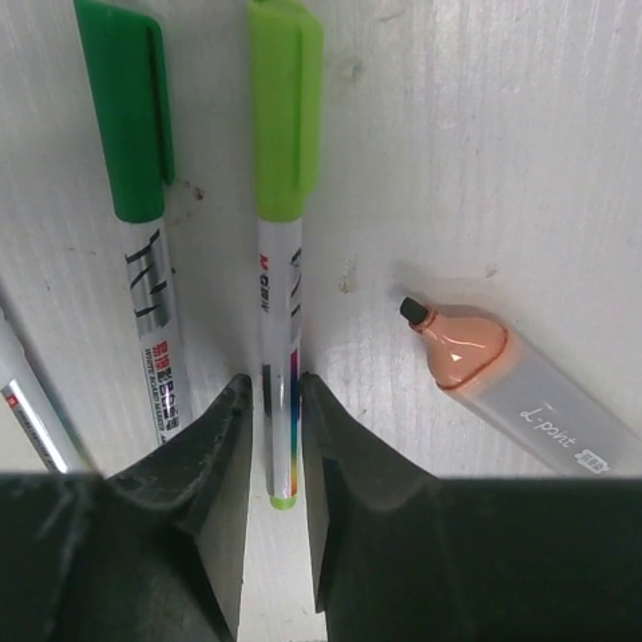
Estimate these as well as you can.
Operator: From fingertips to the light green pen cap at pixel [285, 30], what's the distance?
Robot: 9.1cm
